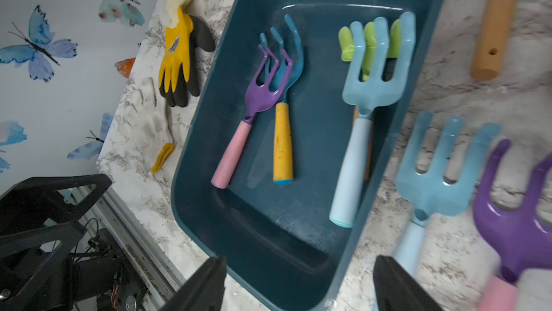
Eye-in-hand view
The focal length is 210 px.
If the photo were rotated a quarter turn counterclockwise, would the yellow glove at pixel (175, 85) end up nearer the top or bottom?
bottom
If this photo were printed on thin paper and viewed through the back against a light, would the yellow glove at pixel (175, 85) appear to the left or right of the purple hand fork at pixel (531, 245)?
right
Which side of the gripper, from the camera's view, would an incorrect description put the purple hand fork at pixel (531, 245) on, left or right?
left
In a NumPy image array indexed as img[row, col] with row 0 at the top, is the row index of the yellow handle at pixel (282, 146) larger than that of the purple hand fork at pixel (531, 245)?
no
